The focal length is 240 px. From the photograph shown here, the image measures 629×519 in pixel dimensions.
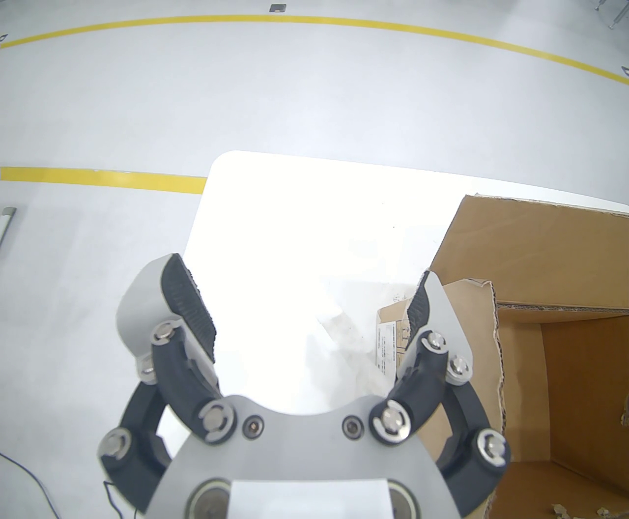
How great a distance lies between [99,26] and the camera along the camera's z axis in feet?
5.286

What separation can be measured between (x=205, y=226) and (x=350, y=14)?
215.9cm

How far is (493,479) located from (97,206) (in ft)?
5.294

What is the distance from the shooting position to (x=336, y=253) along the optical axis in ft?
1.449

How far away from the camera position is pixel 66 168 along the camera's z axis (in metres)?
1.224

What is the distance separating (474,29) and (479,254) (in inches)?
98.89

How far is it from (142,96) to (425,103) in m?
1.731

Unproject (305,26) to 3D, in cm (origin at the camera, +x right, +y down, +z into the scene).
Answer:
(0.0, -165.4, 155.5)

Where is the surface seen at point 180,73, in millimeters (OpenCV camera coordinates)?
(-802, -1203, 1425)

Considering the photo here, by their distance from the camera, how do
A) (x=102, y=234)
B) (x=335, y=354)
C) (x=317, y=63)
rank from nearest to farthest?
1. (x=335, y=354)
2. (x=102, y=234)
3. (x=317, y=63)

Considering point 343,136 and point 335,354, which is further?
point 343,136

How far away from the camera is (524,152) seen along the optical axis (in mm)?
1265

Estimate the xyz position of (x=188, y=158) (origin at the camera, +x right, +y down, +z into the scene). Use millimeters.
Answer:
(-632, -557, 1239)

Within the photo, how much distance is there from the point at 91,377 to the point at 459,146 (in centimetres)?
212.7

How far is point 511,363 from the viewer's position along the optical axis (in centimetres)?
36.1

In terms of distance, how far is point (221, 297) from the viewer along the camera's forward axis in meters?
0.420

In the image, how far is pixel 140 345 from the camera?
0.088 m

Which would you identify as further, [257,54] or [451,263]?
[257,54]

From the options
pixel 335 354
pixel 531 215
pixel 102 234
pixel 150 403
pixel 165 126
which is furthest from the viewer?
pixel 165 126

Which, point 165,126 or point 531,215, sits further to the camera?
point 165,126

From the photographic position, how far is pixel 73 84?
142.1cm

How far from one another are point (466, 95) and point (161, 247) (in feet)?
6.440

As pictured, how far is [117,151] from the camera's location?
125.6 cm
